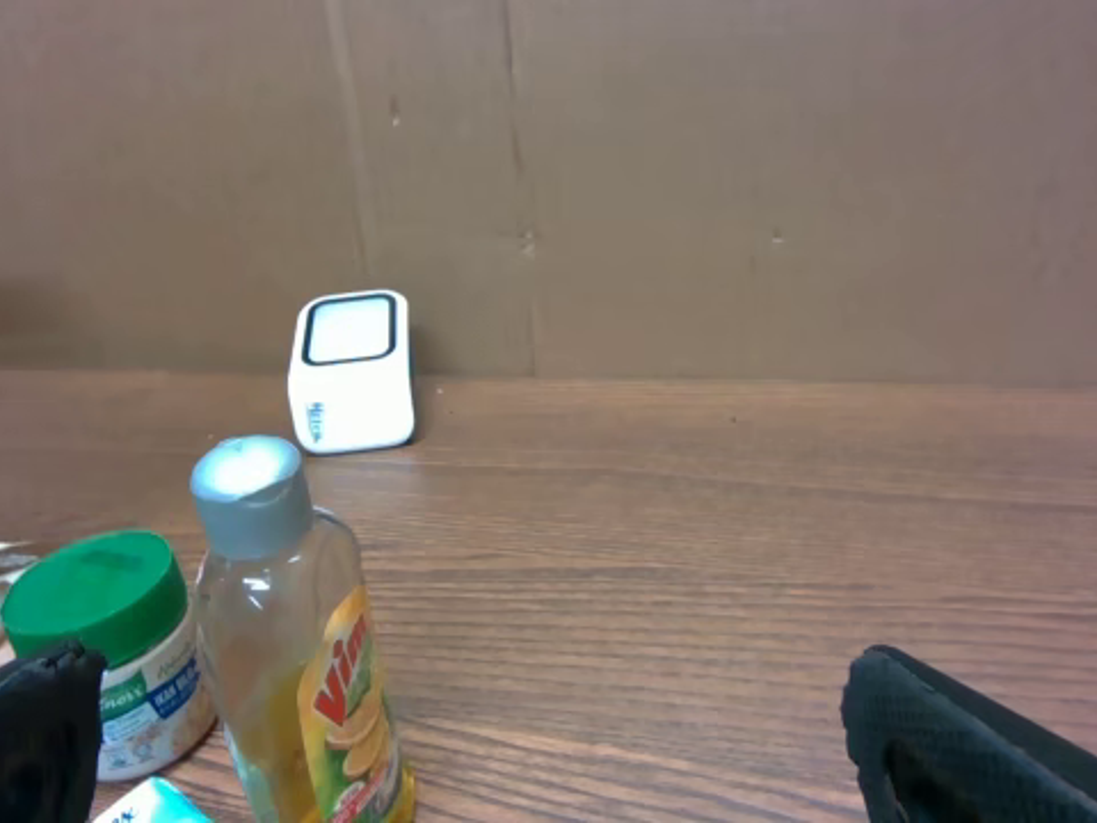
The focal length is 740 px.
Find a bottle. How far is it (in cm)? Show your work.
Pixel: (282, 613)
Edges: (202, 659), (369, 618)
Size in pixels = sqrt((369 - 202)^2 + (659 - 618)^2) = 172 px
True size: about 5.0 cm
Depth = focal length * true size / size in pixels = 740 * 5.0 / 172 = 21.5 cm
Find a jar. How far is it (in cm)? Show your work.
Pixel: (99, 595)
Edges: (66, 546), (172, 759)
Size in pixels = sqrt((172 - 66)^2 + (759 - 546)^2) = 238 px
True size: about 10.1 cm
Depth = focal length * true size / size in pixels = 740 * 10.1 / 238 = 31.4 cm
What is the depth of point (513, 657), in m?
0.353
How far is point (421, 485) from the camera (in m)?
0.503
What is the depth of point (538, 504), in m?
0.468
